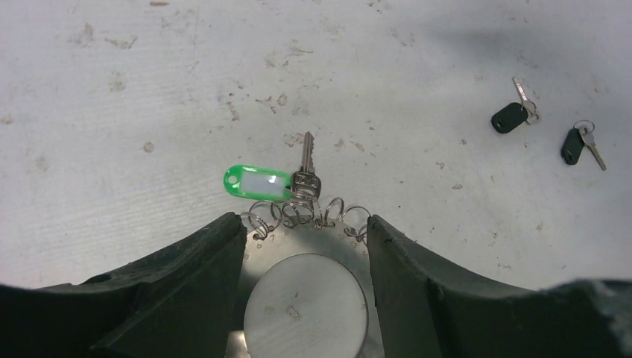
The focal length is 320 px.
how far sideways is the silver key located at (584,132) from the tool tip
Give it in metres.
right by 0.296
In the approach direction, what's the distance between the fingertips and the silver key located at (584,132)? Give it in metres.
0.183
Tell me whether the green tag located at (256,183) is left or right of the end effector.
left
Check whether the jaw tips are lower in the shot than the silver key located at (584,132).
yes
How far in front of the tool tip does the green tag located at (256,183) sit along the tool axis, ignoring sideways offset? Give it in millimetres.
61
